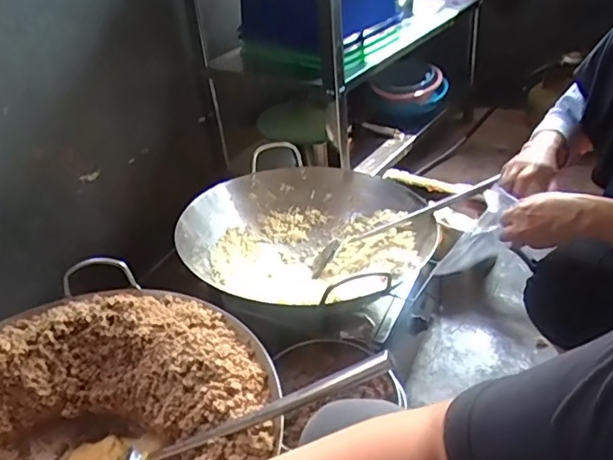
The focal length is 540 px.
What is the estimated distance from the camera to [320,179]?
128.6cm

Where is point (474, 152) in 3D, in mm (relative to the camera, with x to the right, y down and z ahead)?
(564, -259, 1811)

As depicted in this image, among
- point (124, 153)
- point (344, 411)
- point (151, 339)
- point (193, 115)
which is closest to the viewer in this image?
point (344, 411)

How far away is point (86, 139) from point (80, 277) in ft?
1.456

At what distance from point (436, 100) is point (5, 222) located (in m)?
1.242

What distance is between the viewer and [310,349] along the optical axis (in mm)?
984

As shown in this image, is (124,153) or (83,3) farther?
(124,153)

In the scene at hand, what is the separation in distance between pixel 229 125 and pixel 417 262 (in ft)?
2.443

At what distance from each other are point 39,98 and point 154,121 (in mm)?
312

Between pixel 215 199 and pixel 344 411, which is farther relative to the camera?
pixel 215 199

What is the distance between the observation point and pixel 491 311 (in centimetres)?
123.0

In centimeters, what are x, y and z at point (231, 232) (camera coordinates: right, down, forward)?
(-16.9, 0.6, 120.6)

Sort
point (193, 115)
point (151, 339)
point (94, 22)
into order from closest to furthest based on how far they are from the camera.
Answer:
point (151, 339) → point (94, 22) → point (193, 115)

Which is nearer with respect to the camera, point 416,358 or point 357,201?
point 416,358

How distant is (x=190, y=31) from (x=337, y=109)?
43.5 cm

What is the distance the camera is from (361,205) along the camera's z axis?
4.066 ft

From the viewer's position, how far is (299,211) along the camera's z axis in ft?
4.193

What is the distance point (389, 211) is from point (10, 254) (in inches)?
31.45

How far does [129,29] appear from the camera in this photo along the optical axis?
1279 millimetres

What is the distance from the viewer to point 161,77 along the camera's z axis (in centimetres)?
137.9

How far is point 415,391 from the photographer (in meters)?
1.079

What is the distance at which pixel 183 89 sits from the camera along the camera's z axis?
1.439 metres

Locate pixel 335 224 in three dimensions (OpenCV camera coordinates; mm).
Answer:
(68, -12, 1255)
